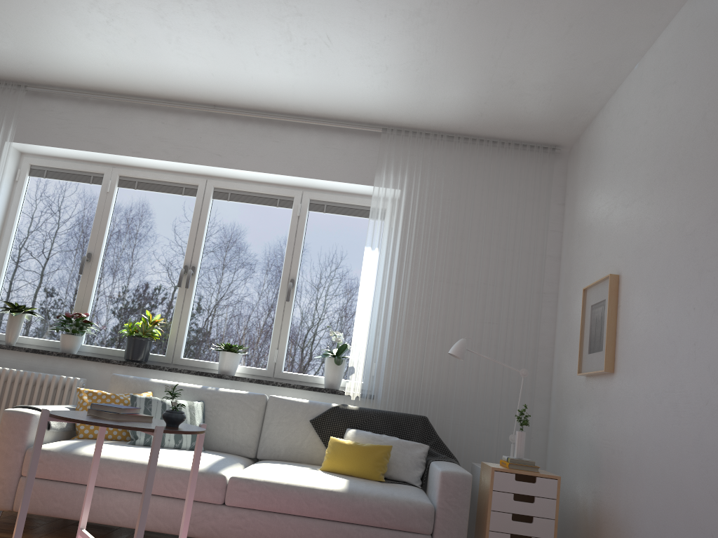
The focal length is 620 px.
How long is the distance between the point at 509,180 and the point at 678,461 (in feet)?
8.24

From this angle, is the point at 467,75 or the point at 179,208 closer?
the point at 467,75

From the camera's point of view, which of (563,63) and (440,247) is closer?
(563,63)

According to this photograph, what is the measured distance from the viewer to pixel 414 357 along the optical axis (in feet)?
14.0

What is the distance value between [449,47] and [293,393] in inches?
96.6

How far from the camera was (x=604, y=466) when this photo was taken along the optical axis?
10.5ft

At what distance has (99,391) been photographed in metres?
3.74

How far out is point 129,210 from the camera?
192 inches

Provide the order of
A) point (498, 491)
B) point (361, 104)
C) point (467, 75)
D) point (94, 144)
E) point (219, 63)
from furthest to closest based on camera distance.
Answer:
point (94, 144)
point (361, 104)
point (219, 63)
point (467, 75)
point (498, 491)

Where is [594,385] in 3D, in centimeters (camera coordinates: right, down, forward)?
(132, 59, 347)

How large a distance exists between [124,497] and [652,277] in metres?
2.78

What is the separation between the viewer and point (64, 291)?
475 cm

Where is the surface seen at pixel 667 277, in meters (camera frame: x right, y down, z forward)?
(1.37, -0.01, 2.75)

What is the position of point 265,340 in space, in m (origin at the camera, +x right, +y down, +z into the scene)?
(-0.70, 0.45, 4.65)

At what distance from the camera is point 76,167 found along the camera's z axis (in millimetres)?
4903

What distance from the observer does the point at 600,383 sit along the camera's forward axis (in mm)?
3393

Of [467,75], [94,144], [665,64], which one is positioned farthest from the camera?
[94,144]

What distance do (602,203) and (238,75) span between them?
8.18ft

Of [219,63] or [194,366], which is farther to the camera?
[194,366]

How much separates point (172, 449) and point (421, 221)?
88.1 inches

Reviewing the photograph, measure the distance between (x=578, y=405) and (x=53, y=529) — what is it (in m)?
3.01

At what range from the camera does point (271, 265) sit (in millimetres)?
4764

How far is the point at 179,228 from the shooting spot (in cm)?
483
